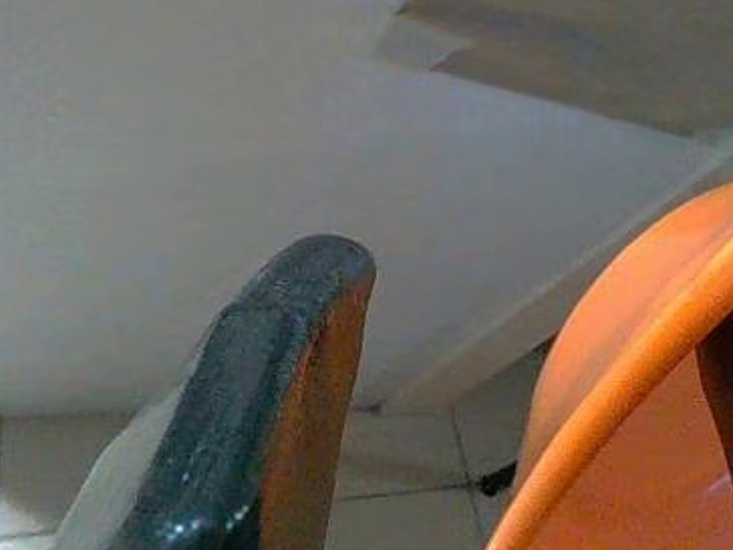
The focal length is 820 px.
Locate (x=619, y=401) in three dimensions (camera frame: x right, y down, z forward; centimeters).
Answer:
(2.4, 1.2, 7.6)

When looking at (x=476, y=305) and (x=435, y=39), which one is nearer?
(x=435, y=39)

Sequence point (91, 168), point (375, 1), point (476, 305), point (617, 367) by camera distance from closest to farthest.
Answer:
point (617, 367) < point (375, 1) < point (91, 168) < point (476, 305)

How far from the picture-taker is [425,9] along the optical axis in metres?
0.448

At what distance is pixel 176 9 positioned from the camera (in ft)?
1.396

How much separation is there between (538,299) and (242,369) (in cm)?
81.1

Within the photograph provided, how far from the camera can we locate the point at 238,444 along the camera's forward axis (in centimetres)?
6.4

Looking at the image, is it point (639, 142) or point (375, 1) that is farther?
point (639, 142)

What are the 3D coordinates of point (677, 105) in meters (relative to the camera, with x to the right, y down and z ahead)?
(0.233, -0.126, 0.581)

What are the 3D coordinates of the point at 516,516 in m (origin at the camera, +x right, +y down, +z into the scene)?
(0.015, 0.024, 0.084)

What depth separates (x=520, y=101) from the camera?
0.548 m

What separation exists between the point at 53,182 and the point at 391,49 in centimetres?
24.3

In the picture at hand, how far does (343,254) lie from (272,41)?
1.264 feet

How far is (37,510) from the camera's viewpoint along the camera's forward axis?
889 mm

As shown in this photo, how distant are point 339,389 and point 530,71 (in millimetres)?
461

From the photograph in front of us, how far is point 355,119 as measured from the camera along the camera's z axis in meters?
0.537

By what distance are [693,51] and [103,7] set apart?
1.192 ft

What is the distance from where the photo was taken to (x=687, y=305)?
2.94 inches

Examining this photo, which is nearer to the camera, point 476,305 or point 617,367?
point 617,367

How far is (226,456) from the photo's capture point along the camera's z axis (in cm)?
6.4

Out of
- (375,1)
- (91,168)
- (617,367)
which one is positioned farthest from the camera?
(91,168)

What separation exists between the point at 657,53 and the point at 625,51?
26mm

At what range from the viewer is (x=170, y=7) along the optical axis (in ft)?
1.389
